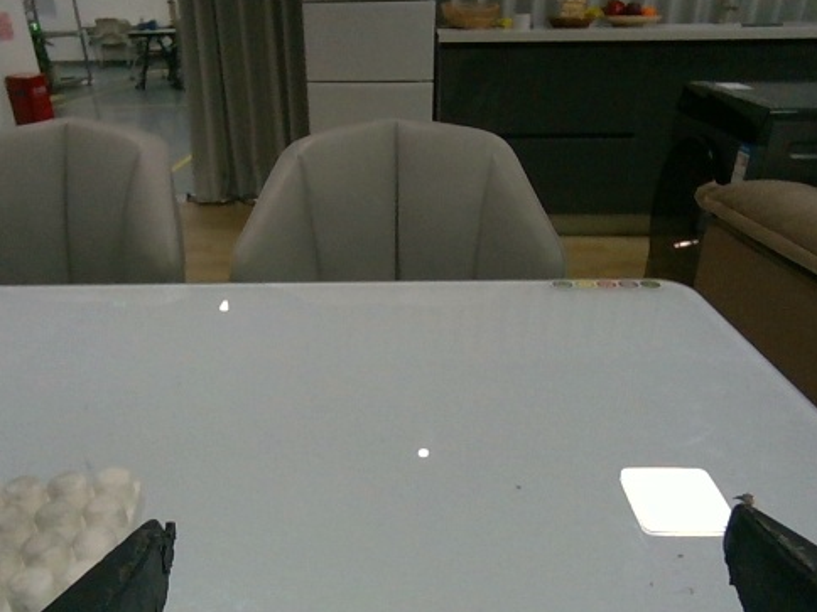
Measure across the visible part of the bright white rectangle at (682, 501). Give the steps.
True span ≈ 7.2 cm
Opposite edges: (630, 501), (725, 501)
Span in the image = 725 - 630 = 95 px
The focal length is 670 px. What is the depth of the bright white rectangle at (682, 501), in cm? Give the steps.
Distance = focal length · true span / span in the image = 670 · 7.2 / 95 = 50.8 cm
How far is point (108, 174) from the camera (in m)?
0.973
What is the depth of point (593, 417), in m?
0.610
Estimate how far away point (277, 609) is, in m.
0.418
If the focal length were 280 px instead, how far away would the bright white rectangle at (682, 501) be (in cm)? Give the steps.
Distance = focal length · true span / span in the image = 280 · 7.2 / 95 = 21.2 cm
